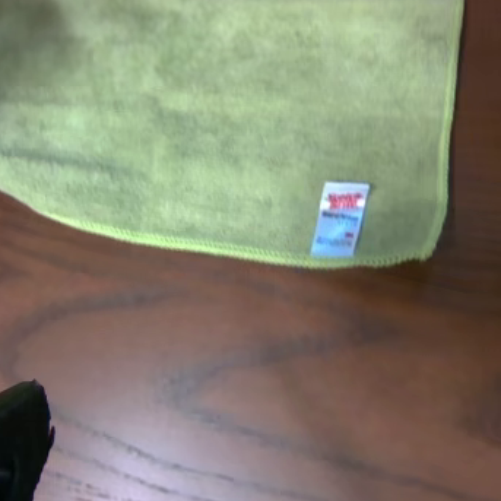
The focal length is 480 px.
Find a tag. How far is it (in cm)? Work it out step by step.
Pixel: (343, 197)
Edges: (333, 255), (347, 183)
Size in the image = sqrt((347 - 333)^2 + (255 - 183)^2) = 73 px
Real size ≈ 3.6 cm
Distance from the camera = focal length * real size / size in the image = 480 * 3.6 / 73 = 23.7 cm
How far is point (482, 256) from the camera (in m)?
0.217
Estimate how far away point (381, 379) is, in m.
0.213
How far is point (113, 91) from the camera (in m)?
0.255
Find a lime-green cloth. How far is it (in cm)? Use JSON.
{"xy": [161, 111], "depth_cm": 24.8}
